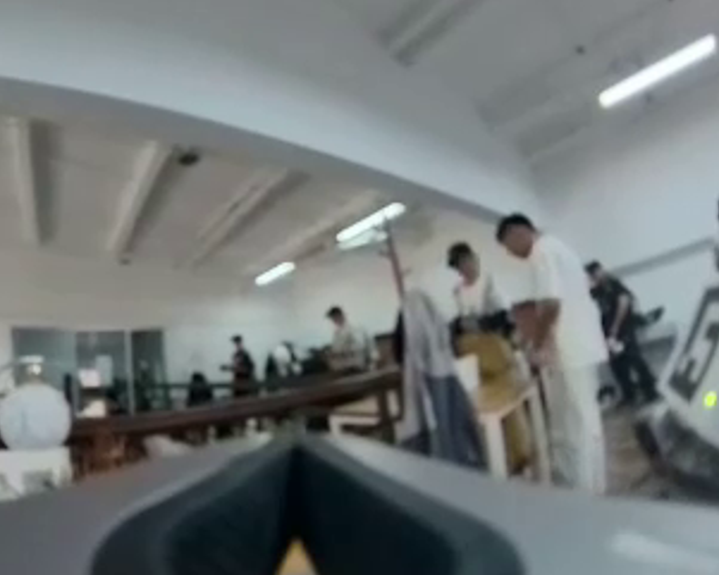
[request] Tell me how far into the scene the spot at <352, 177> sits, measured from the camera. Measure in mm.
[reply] Approximately 2096 millimetres.
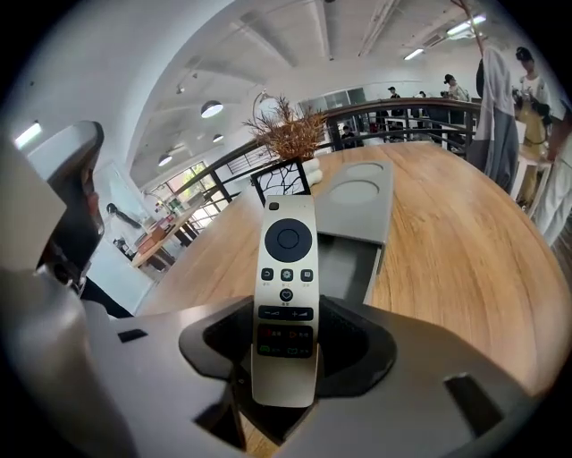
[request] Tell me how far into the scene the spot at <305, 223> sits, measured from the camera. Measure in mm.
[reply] Approximately 97 millimetres.
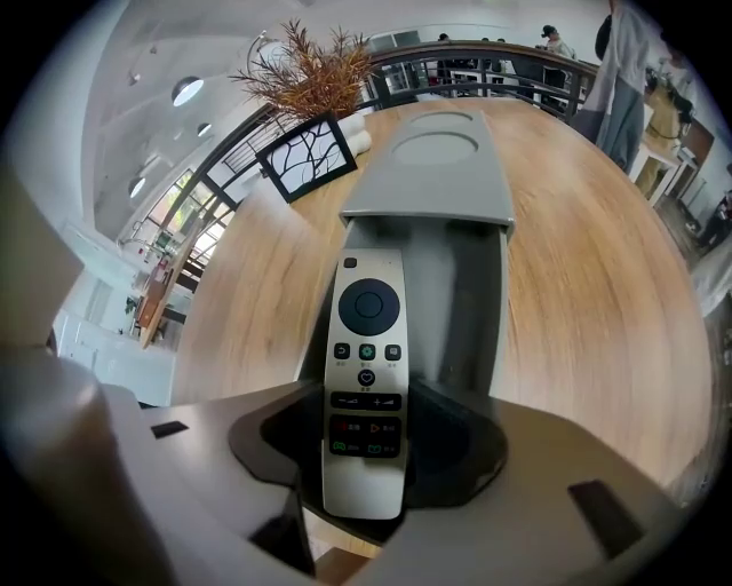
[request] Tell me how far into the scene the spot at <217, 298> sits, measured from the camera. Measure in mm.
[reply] Approximately 271 millimetres.
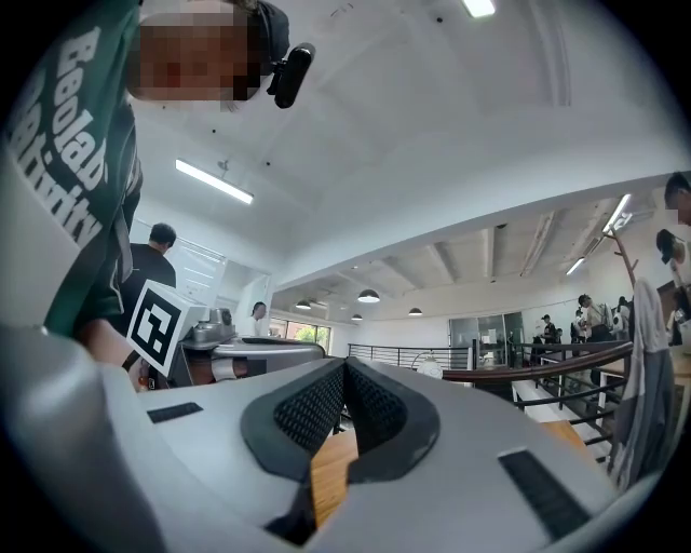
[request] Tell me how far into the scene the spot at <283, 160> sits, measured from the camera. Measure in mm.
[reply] Approximately 2242 millimetres.
